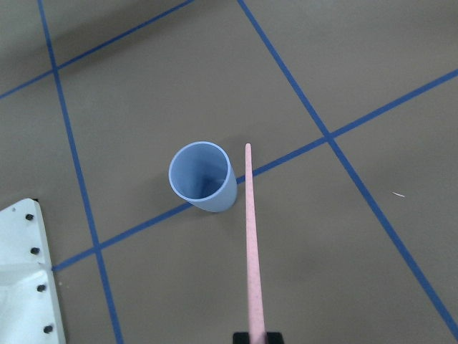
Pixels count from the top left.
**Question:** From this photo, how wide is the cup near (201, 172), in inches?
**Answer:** 3 in.

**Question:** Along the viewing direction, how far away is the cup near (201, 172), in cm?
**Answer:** 48 cm.

